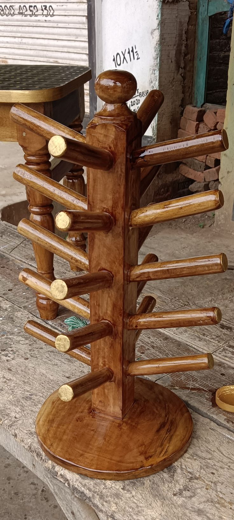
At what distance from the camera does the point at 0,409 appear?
Looks like 0.973 m.

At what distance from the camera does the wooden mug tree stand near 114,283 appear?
Looks like 0.818 m.

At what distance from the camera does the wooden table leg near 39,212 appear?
Looks like 1.152 m.

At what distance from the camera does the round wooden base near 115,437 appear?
Looks like 0.856 m.

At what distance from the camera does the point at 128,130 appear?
Looks like 0.763 m.

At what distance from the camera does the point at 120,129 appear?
Looks like 0.759 m.

